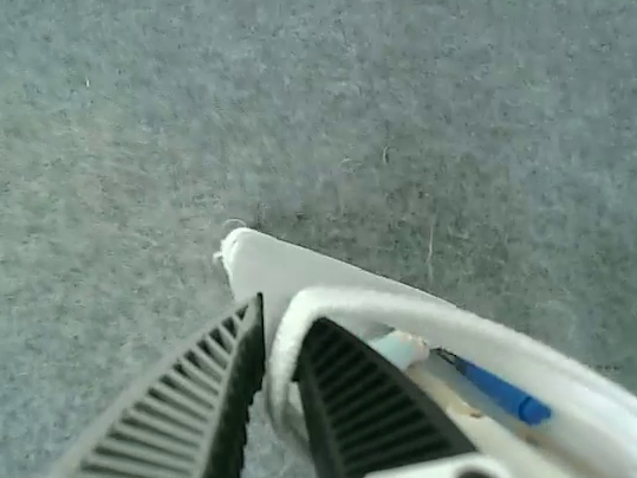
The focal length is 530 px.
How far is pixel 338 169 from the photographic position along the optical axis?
32.8 cm

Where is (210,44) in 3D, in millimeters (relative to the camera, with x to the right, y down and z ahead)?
(-68, -122, 342)

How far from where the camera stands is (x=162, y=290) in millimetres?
299

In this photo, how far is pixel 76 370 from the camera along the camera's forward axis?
0.928 feet

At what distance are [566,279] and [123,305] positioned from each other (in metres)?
0.259

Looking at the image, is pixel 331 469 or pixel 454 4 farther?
pixel 454 4

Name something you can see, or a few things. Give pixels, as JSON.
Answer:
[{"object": "blue pen", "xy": [495, 394]}, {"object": "white pouch", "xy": [348, 304]}]

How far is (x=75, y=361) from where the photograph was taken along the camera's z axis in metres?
0.284

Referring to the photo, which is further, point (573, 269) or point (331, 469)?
point (573, 269)

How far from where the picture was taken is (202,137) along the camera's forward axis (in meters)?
0.325

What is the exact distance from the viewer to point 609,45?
372mm

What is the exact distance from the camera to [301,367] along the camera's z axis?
0.366 ft

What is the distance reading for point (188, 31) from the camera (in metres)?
0.343

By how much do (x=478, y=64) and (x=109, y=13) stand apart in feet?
0.782

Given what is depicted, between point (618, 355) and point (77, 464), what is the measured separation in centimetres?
31.7

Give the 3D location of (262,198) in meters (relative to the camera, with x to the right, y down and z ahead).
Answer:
(-0.033, -0.024, 0.319)

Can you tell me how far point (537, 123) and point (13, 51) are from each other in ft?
1.079
